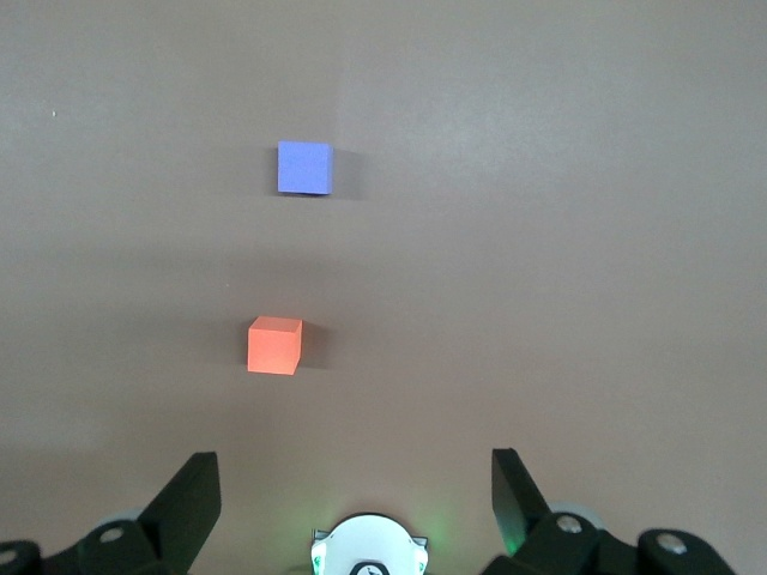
I'm about to grab the purple block at pixel (302, 165). How wide is it (centimeters)? Number only. -> 6.9
Quick one: depth of the purple block at pixel (302, 165) (centimeters)? Number only. -> 56.5
depth of the orange block at pixel (273, 345)
Report lengths in centimeters. Number only. -> 61.5
